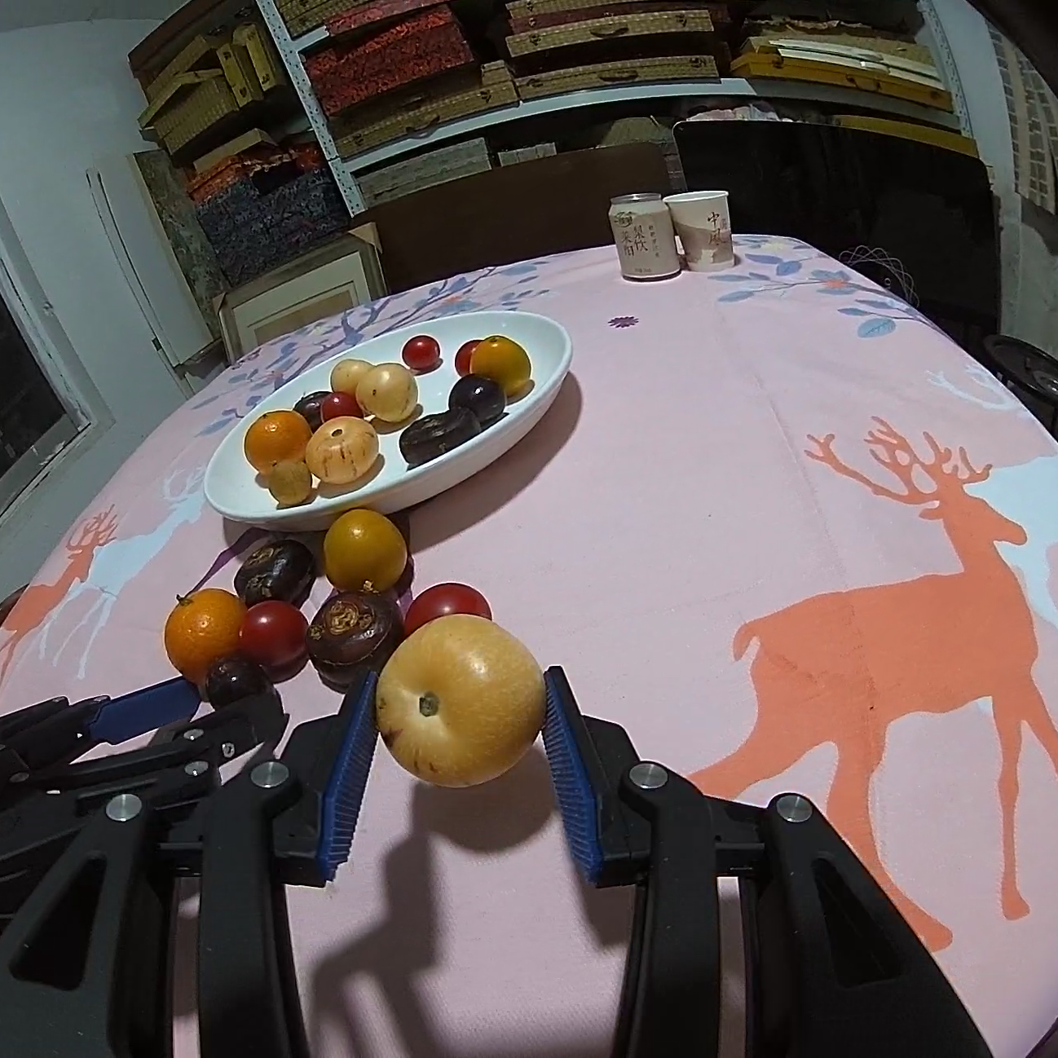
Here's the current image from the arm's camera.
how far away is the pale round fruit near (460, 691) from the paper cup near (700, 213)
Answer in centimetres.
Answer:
Best guess: 51.4 cm.
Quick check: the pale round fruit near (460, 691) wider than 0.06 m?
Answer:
No.
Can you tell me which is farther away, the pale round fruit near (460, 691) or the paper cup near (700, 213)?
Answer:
That would be the paper cup.
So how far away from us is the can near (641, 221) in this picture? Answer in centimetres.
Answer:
39.2 cm.
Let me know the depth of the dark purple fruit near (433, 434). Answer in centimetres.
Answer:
Roughly 24.7 cm from the viewpoint.
